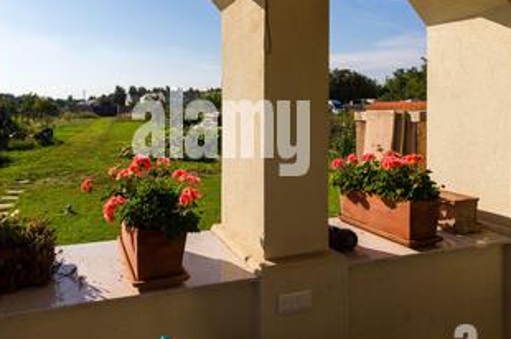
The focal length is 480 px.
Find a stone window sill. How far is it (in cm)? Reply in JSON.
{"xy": [111, 278], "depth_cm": 191.8}
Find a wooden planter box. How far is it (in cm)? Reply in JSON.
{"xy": [393, 218], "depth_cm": 232.3}
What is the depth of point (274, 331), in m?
1.93
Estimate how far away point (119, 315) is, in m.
1.78
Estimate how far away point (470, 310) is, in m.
2.32
